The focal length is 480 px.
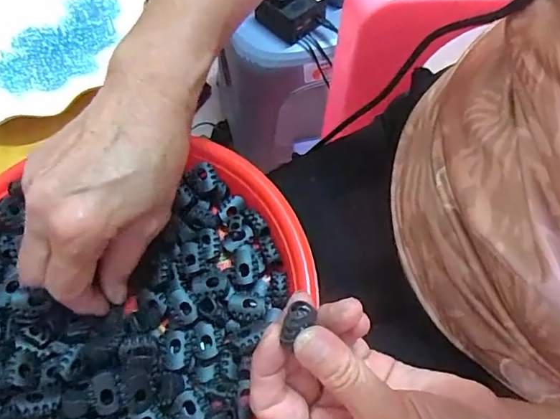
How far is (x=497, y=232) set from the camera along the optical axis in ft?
0.943

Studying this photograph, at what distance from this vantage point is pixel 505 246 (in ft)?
0.926

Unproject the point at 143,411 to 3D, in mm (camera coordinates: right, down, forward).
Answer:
(-74, 109, 261)

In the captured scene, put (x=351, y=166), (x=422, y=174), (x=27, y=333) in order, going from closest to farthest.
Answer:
(x=27, y=333), (x=422, y=174), (x=351, y=166)

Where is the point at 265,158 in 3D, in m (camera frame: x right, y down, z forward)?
(-0.026, -0.090, 0.840)

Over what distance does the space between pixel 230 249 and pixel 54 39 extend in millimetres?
235

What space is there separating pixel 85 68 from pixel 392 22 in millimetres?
267

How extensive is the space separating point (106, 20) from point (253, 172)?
19.9 centimetres

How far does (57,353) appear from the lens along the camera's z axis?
276 millimetres

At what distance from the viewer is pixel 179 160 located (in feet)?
0.830

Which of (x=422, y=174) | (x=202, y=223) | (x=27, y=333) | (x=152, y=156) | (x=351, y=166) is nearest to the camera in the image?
(x=152, y=156)

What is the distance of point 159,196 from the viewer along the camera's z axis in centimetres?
25.1

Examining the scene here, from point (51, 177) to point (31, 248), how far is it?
0.040m

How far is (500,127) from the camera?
0.965 ft

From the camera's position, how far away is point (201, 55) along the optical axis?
0.251m

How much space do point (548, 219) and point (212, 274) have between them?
19.4cm

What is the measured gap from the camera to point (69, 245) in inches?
8.90

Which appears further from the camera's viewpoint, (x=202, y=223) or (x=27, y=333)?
(x=202, y=223)

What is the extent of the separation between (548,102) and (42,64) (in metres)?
0.361

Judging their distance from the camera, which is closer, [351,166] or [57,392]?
[57,392]

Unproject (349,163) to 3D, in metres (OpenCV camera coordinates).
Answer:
(0.070, -0.047, 0.488)

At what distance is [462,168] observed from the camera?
0.314 m

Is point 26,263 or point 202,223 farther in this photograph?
point 202,223
